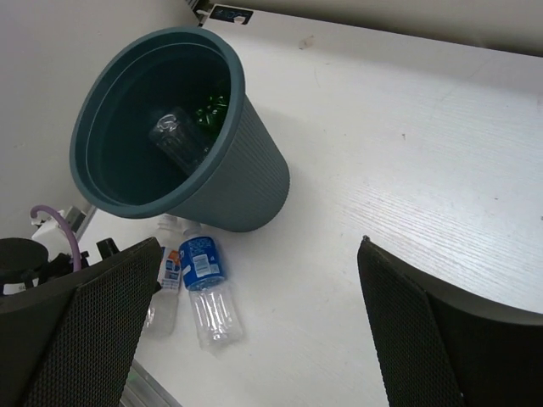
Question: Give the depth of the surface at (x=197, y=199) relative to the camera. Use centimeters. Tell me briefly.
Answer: The distance between the lens and the surface at (x=197, y=199) is 35 cm.

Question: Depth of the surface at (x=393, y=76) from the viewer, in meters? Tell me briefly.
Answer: The surface at (x=393, y=76) lies at roughly 0.53 m from the camera.

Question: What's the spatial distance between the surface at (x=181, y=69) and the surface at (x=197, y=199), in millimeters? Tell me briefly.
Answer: Taking depth into account, the surface at (x=181, y=69) and the surface at (x=197, y=199) are 194 mm apart.

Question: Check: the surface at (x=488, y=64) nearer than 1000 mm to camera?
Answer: Yes.

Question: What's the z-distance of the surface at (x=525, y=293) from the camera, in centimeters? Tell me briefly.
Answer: The estimated depth of the surface at (x=525, y=293) from the camera is 39 cm.

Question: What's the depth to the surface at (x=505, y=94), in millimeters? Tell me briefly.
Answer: Measured from the camera, the surface at (x=505, y=94) is 459 mm away.

